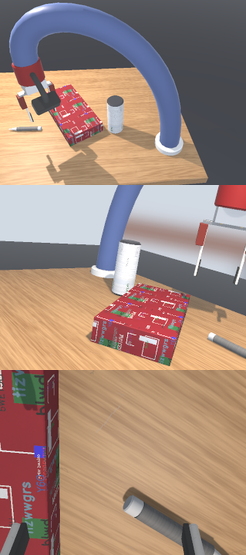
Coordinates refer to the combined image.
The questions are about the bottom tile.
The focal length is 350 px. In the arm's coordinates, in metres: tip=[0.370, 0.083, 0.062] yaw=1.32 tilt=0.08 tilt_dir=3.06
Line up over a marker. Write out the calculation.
Marker: pixel (167, 527)
Where the gripper would land: (115, 438)
Error right in the image ≈ 0.039 m
Error up in the image ≈ -0.066 m
Image right, in the arm's axes = (cos(yaw), sin(yaw)) = (cos(1.32), sin(1.32)) = (0.248, 0.969)
Image up, in the arm's axes = (-sin(yaw), cos(yaw)) = (-0.969, 0.248)
Move = error right × image right + error up × image up = 0.039 × (0.248, 0.969) + (-0.066) × (-0.969, 0.248) = (0.074, 0.021) m
Goal = tip + move = (0.370, 0.083) + (0.074, 0.021) = (0.444, 0.104) m
Distance to move = √(0.074² + 0.021²) = 0.077 m
Lined up to begin with (within 0.02 m)? 0.077 ≥ 0.02, so no
